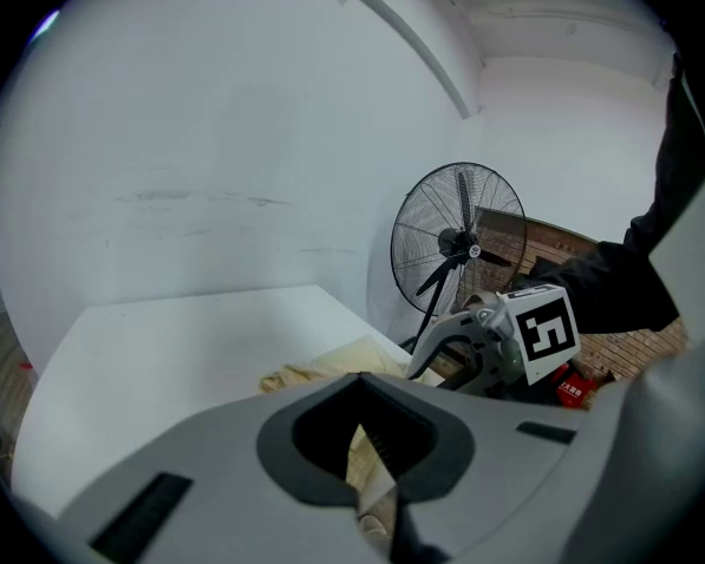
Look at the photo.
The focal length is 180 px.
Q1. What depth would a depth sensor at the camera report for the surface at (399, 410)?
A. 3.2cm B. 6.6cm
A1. B

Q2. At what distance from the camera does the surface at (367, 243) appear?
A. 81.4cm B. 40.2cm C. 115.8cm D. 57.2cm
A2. A

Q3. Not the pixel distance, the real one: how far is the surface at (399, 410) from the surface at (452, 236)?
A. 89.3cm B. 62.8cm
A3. A

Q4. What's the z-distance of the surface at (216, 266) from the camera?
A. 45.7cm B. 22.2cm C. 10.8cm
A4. A

